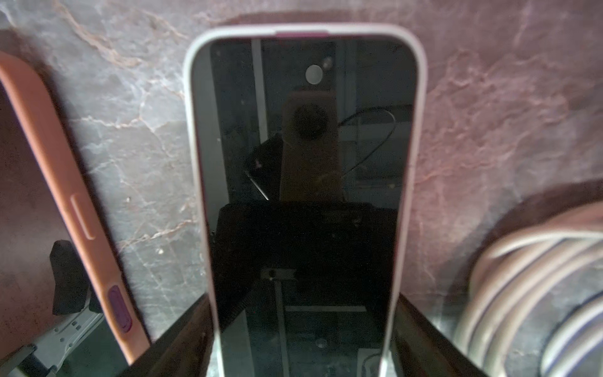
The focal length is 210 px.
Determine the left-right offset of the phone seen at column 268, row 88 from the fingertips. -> Left 0.4 inches
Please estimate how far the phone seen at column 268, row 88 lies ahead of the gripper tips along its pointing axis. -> ~0.6 inches
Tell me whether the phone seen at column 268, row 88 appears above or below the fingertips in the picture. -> Above
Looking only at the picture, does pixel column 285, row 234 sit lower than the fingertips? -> No
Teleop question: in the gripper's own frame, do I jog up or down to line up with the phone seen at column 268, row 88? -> Up
